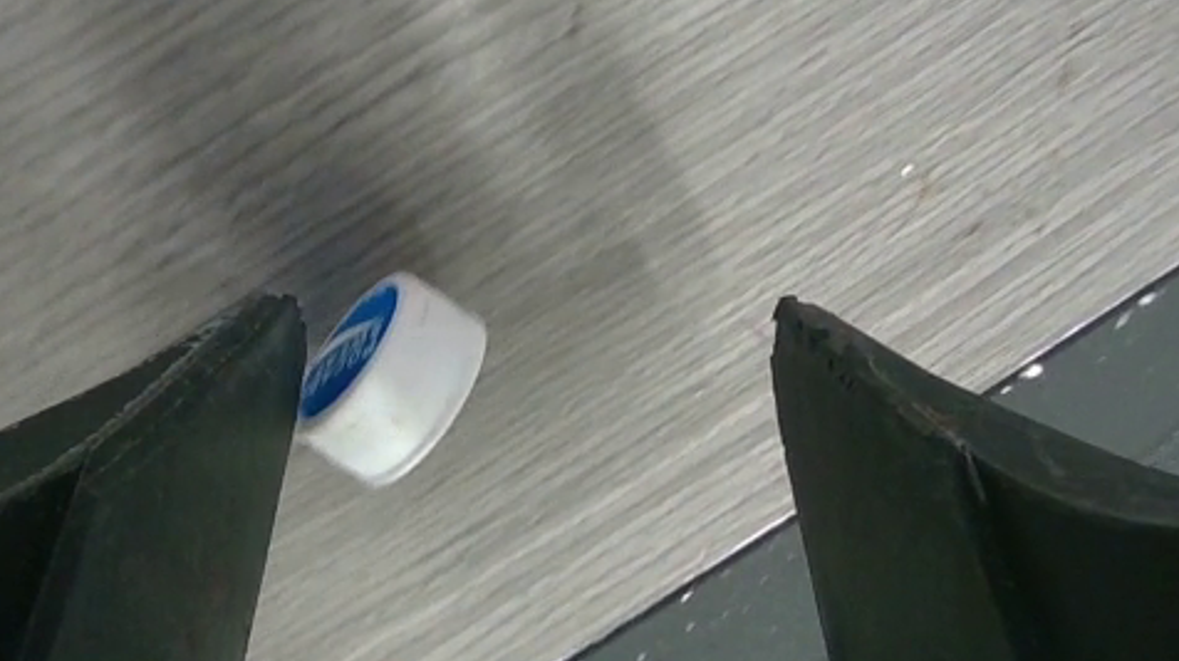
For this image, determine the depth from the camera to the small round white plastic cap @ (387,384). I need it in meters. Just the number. 0.14
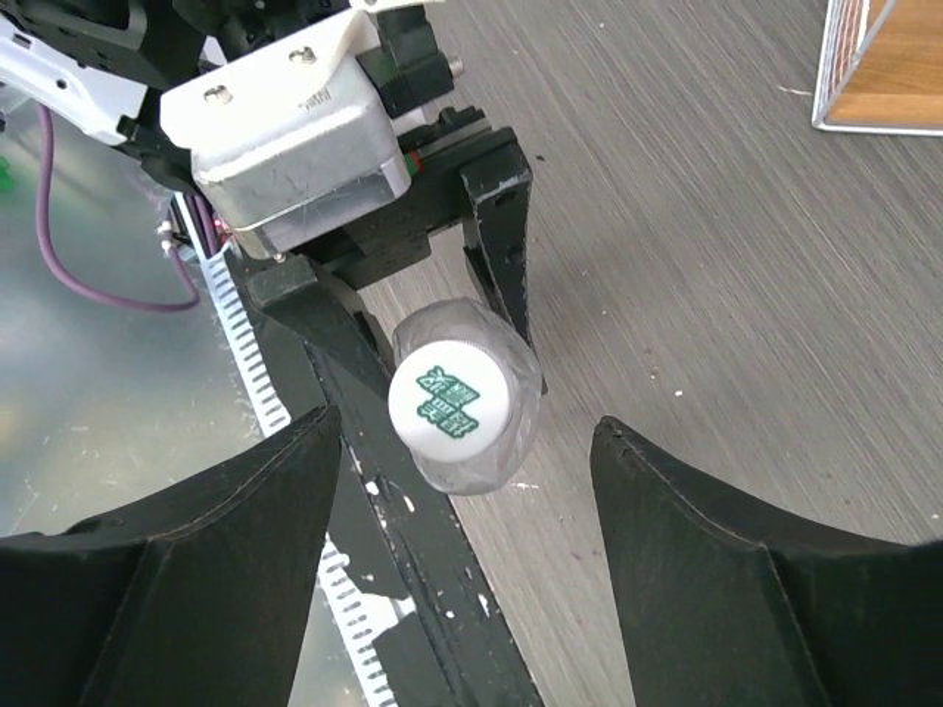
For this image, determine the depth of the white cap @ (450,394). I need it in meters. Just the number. 0.13
